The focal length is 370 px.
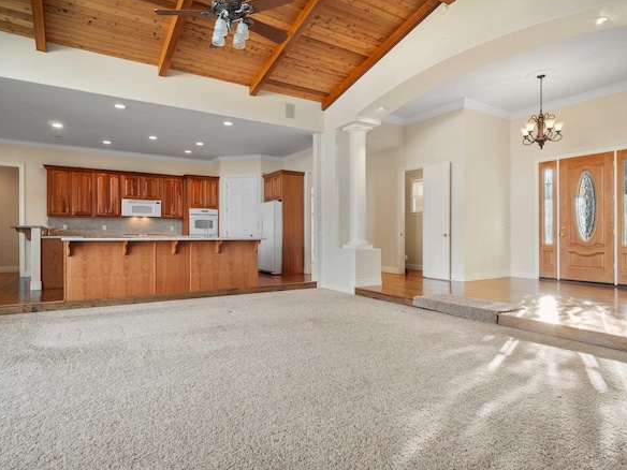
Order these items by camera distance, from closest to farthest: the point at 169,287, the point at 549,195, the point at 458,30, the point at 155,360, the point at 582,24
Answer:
the point at 155,360
the point at 582,24
the point at 458,30
the point at 169,287
the point at 549,195

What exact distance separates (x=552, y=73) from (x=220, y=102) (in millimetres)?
5123

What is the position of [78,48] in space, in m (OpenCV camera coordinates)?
(-3.00, -2.38, 4.58)

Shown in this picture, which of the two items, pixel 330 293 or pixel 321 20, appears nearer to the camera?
pixel 321 20

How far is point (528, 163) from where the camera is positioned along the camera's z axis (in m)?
7.36

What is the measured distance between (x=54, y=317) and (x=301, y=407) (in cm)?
387

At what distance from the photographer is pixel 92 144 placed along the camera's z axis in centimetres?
767

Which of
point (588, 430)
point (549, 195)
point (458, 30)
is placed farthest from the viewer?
point (549, 195)

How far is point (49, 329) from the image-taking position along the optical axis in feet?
12.5

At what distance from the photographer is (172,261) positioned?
19.1ft

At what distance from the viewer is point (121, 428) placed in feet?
6.04

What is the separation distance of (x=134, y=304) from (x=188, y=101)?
308 cm

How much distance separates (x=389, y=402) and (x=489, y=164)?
6341 mm

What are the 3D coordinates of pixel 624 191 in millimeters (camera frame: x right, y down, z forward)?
(5133, -722, 6215)

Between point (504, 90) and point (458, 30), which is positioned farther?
point (504, 90)

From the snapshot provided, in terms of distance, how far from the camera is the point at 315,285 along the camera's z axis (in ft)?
22.8

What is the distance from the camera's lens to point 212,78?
5.56m

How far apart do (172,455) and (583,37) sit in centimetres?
610

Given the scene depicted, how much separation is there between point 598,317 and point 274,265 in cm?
577

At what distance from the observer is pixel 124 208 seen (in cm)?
835

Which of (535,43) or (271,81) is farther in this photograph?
(271,81)

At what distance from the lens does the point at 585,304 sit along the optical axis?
4.71m

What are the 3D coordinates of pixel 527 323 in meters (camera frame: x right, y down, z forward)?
(2.20, 0.91, 3.87)
